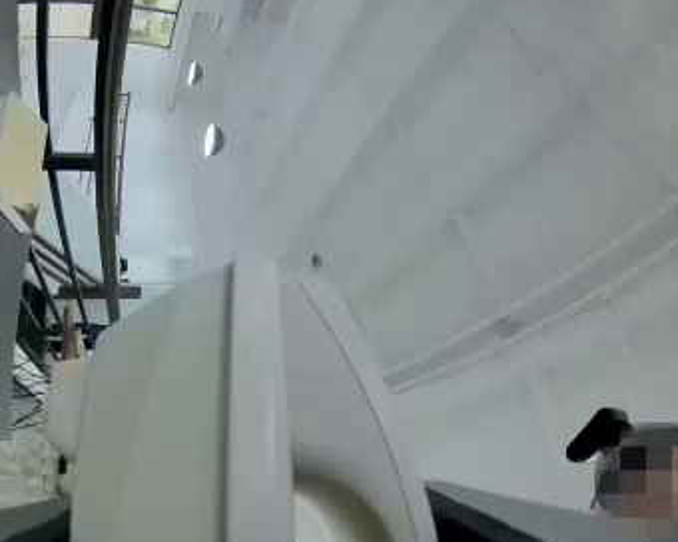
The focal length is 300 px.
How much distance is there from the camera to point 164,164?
552.0 cm

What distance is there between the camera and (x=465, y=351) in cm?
256.0

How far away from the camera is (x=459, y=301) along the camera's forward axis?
2.782 metres

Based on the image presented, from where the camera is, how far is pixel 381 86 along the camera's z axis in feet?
11.910

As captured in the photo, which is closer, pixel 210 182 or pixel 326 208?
pixel 326 208

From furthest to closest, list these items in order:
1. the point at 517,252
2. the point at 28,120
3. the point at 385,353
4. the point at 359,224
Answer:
1. the point at 359,224
2. the point at 385,353
3. the point at 517,252
4. the point at 28,120

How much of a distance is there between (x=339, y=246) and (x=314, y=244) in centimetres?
58.3

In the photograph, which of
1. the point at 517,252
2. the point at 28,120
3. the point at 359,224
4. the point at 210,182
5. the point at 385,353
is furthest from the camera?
the point at 210,182

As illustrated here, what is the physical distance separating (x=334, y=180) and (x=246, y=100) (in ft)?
11.045

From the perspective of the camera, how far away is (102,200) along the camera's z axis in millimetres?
980

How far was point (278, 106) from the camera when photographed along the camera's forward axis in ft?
17.165

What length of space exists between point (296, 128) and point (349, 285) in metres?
2.800

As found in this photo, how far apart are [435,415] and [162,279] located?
5421 mm

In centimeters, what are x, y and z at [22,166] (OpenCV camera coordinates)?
(-68.3, -29.5, 45.9)

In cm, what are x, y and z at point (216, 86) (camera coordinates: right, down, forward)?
(-250.1, -433.7, 625.9)

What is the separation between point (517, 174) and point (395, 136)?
1.499 meters

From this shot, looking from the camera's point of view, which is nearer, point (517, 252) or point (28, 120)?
point (28, 120)

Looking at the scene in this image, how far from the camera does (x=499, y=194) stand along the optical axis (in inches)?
102.46

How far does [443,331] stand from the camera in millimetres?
2862

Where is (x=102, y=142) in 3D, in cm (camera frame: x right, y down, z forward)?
(-75.4, -48.7, 82.0)

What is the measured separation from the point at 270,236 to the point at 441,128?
3437 mm

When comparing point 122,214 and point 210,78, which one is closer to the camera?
point 122,214

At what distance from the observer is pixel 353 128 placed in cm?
400.2
